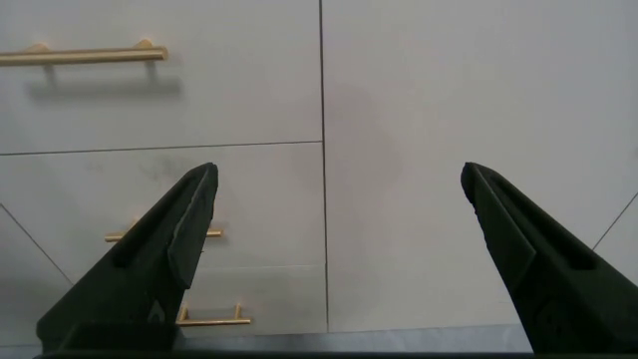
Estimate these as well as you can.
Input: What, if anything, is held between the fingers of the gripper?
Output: Nothing.
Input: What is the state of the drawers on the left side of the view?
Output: They are shut.
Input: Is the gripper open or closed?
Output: The gripper is open.
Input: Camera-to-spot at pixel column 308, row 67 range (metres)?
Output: around 0.303 metres
